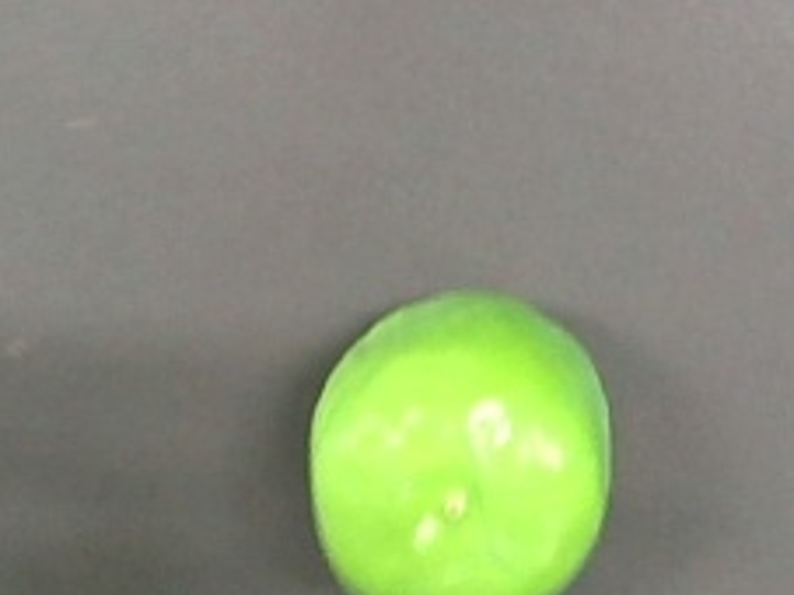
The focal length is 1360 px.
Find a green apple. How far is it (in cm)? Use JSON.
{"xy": [463, 414], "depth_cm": 30.0}
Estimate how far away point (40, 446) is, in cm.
36.9
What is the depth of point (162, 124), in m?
0.359
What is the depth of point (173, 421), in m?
0.367
